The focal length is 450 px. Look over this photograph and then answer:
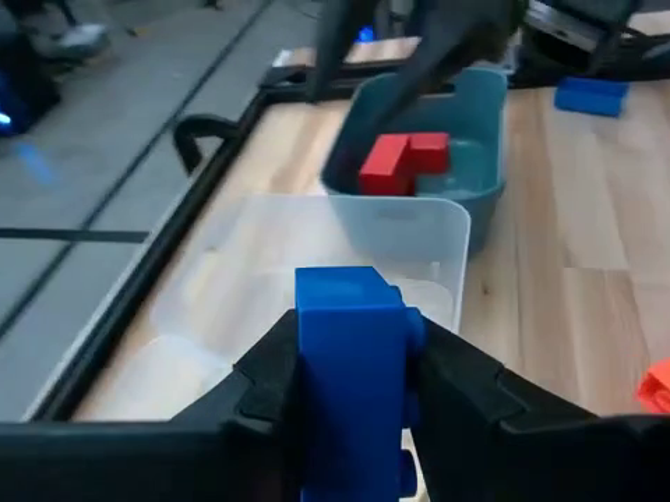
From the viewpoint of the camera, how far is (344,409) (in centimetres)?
8.3

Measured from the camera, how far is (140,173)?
7.765 feet

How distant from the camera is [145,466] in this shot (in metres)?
0.04

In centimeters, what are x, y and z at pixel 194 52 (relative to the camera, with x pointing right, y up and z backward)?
(-111.2, 157.1, -350.8)

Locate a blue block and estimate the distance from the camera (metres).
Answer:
(351,366), 0.082 metres

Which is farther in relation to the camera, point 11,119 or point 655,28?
point 11,119

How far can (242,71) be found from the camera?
120.03 inches

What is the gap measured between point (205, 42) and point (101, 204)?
2022 mm

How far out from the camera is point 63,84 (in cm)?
363.7

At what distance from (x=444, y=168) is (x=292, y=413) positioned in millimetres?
431

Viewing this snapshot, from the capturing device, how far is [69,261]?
6.352 ft

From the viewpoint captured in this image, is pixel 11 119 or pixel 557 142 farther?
pixel 11 119

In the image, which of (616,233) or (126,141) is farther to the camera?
(126,141)

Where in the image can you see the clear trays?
[320, 251]

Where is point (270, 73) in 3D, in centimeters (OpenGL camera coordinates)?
(-10.0, 27.0, -68.2)

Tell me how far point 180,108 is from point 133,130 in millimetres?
328

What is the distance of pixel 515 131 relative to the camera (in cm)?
50.7

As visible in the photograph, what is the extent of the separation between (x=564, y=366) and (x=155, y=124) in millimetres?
2878

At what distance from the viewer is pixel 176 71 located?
3.30 m
